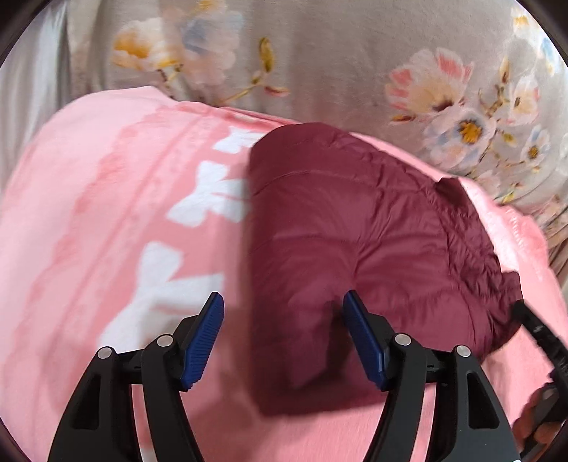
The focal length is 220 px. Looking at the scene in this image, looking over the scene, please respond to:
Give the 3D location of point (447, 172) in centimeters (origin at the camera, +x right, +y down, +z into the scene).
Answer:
(43.0, -15.8, 46.2)

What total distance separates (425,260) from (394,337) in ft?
0.333

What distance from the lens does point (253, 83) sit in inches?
13.68

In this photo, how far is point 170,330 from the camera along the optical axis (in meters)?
0.142

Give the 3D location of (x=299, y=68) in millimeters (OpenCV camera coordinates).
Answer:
(26, -283, 314)

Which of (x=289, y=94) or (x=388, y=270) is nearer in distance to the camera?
(x=388, y=270)

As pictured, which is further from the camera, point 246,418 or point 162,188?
point 162,188

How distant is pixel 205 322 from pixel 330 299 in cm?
7.1

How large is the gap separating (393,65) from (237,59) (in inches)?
10.69

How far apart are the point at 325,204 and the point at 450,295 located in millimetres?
122

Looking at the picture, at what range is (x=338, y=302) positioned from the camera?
12.2cm

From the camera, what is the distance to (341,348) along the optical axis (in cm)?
10.6

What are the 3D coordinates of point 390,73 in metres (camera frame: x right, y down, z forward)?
(0.186, -0.278, 0.286)

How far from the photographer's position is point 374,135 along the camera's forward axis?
1.379ft

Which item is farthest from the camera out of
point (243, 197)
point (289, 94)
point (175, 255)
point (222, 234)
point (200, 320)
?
point (289, 94)

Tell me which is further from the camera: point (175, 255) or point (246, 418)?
point (175, 255)

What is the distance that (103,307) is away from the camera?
0.135 meters

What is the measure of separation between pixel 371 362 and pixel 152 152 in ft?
1.043

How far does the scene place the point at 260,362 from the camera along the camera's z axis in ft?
0.375

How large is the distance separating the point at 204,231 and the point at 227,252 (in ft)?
0.116

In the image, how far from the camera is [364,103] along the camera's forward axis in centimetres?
35.4

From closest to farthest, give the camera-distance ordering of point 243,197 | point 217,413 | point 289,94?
point 217,413 → point 243,197 → point 289,94

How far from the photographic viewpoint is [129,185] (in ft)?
0.720
